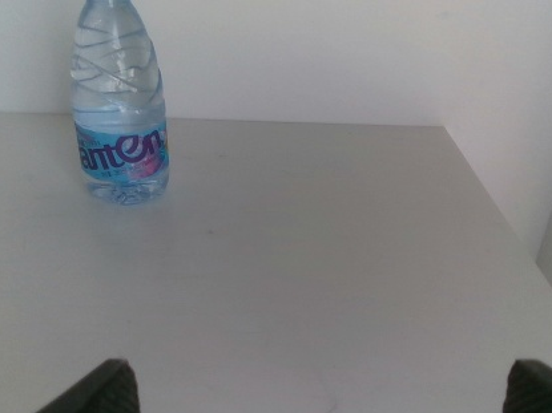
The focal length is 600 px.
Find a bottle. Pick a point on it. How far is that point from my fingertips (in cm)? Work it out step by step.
Where the fingertips would meet: pixel (321, 404), depth ≈ 11.9 cm
Bottle: pixel (116, 86), depth ≈ 42.7 cm
Ahead = object depth − fingertip depth = 42.7 − 11.9 = 30.8 cm
Right of the fingertips ≈ -12.6 cm
Down from the fingertips ≈ -14.2 cm
Distance = √(ahead² + right² + down²) = √(30.8² + (-12.6)² + (-14.2)²) = 36.2 cm
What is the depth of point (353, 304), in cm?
38.1
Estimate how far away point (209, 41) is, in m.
0.592
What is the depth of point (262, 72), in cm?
61.4
